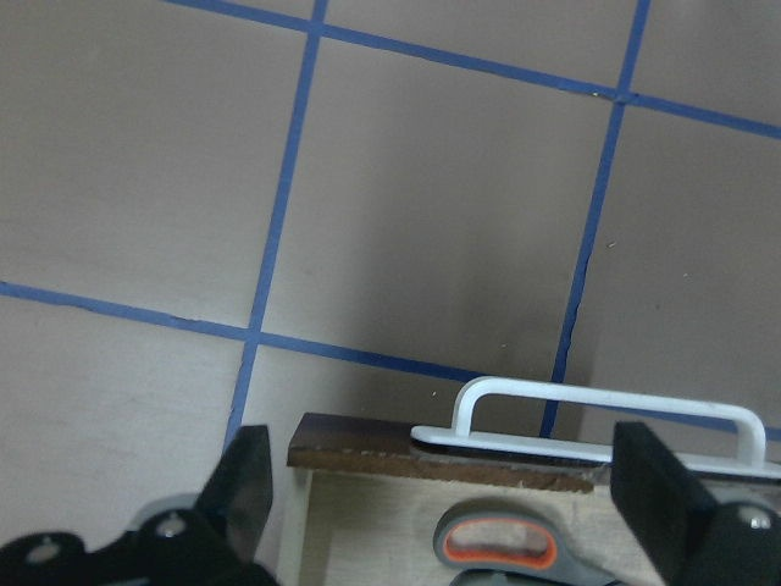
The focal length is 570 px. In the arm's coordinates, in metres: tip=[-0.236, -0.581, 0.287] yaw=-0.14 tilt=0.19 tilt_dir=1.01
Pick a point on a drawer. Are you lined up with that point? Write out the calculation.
Drawer: pixel (367, 441)
Where the gripper would land: (396, 329)
Error right in the picture ≈ -0.021 m
Error up in the picture ≈ -0.034 m
Picture right, in the arm's axes = (cos(yaw), sin(yaw)) = (cos(-0.14), sin(-0.14)) = (0.990, -0.140)
Picture up, in the arm's axes = (-sin(yaw), cos(yaw)) = (0.140, 0.990)
Move = error right · picture right + error up · picture up = -0.021 · (0.990, -0.140) + (-0.034) · (0.140, 0.990) = (-0.026, -0.031) m
Goal = tip + move = (-0.236, -0.581) + (-0.026, -0.031) = (-0.262, -0.612) m
Distance to move = √((-0.026)² + (-0.031)²) = 0.040 m
Lined up (within 0.02 m)? 0.040 ≥ 0.02, so no
